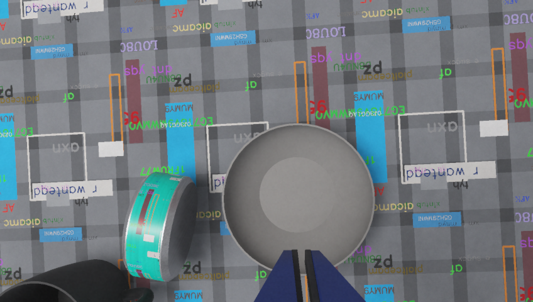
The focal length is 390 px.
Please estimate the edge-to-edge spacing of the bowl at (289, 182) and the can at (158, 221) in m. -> Approximately 0.026 m.
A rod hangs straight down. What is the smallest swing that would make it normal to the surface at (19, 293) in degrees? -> Approximately 87 deg.
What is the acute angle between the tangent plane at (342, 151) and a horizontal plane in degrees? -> Approximately 57 deg.
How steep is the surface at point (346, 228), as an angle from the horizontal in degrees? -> Approximately 48 deg.
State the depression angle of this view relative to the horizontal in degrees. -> Approximately 86 deg.
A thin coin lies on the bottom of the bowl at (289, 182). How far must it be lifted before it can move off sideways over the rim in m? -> Approximately 0.036 m.
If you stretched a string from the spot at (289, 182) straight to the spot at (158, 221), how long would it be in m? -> Approximately 0.125 m.
